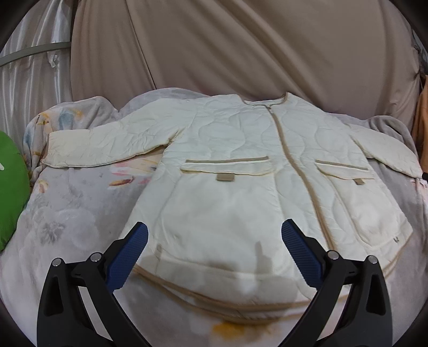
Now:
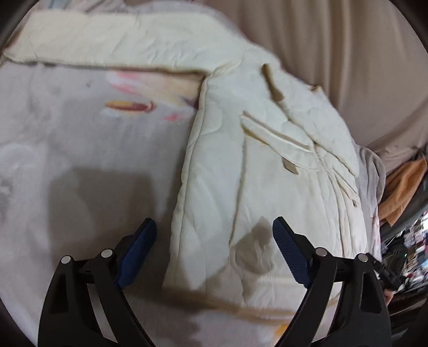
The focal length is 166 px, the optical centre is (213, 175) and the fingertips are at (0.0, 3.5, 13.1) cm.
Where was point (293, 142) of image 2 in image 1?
[243, 160]
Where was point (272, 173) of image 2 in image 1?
[195, 189]
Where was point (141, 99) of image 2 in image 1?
[127, 177]
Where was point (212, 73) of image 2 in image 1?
[169, 142]
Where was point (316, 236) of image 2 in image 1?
[243, 227]
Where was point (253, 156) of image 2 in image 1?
[181, 185]
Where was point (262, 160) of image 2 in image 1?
[189, 184]
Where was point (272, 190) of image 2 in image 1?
[192, 200]
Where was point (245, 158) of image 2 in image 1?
[174, 188]
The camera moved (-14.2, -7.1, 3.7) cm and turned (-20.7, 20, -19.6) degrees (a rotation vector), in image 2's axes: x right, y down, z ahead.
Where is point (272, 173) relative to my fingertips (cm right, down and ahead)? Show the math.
In image 1: (195, 189)
Lens distortion: small
With the camera's turn undone = (195, 189) rotated by (20.7, -20, 19.6) degrees = (136, 107)
Disparity in x = 136 - 272 = -136 px
Pixels from centre = 136 - 213 = -77 px
Depth = (focal length * move right - pixels from centre * move ahead) / disparity = (166 * (-14.2) - (-77) * 3.7) / (-136) = (-2357.2 - (-284.9)) / (-136) = -2072.3 / (-136) = 15.2 cm
Right of the camera ~ 5.7 cm
Down from the camera ~ -0.2 cm
Offset = (right, down, depth) - fingertips = (5.7, -0.2, 15.2) - (0.0, 3.5, 13.1) = (5.7, -3.7, 2.1) cm
Would closing now pinch that exact spot? no
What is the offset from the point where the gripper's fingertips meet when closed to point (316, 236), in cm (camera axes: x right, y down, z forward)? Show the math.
In image 1: (243, 227)
Lens distortion: too large to triangulate
Estimated depth ~ 14.2 cm
Right of the camera ~ 10.9 cm
Down from the camera ~ 6.4 cm
Offset = (right, down, depth) - fingertips = (10.9, 6.4, 14.2) - (0.0, 3.5, 13.1) = (10.9, 2.9, 1.1) cm
Would closing now pinch that exact spot? no
